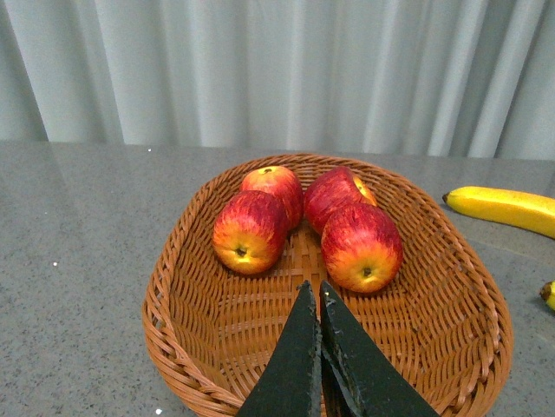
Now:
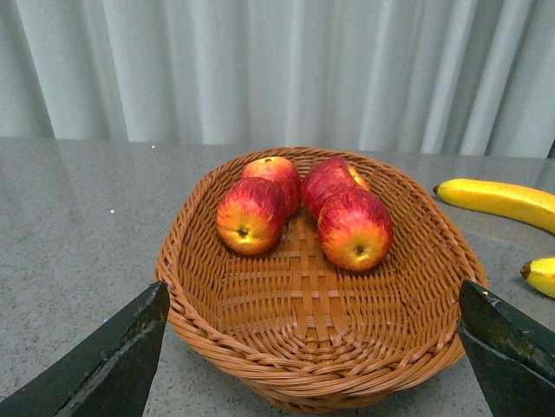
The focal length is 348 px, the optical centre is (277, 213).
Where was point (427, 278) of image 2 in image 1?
[440, 304]
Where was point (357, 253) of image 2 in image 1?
[364, 275]
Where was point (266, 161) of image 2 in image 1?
[266, 171]
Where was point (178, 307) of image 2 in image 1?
[168, 348]
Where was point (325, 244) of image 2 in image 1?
[330, 265]
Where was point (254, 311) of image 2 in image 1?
[253, 340]
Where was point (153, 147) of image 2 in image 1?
[149, 150]
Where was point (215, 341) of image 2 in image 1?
[208, 394]
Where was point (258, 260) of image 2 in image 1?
[258, 279]
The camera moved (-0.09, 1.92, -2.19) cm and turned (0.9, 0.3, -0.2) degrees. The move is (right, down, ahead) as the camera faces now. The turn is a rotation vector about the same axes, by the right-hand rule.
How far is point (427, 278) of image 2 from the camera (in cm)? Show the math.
In image 1: (440, 304)
Lens distortion: small
With the camera's turn undone = (440, 304) rotated by (-0.9, -0.3, 0.2) degrees = (438, 310)
Disparity in y = 310 − 278 = 32 px
Pixels from centre = 310 − 213 = 97 px
Depth = (focal length × move down − pixels from centre × move ahead) / disparity = (348 × 1.92 − 97 × (-2.19)) / 32 = (668.16 − (-212.43)) / 32 = 880.59 / 32 = 27.5 cm
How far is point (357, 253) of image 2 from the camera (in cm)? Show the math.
In image 1: (364, 275)
Lens distortion: small
With the camera's turn undone = (364, 275) rotated by (-0.9, -0.3, 0.2) degrees = (362, 281)
Disparity in y = 281 − 253 = 28 px
Pixels from centre = 281 − 213 = 68 px
Depth = (focal length × move down − pixels from centre × move ahead) / disparity = (348 × 1.92 − 68 × (-2.19)) / 28 = (668.16 − (-148.92)) / 28 = 817.08 / 28 = 29.2 cm
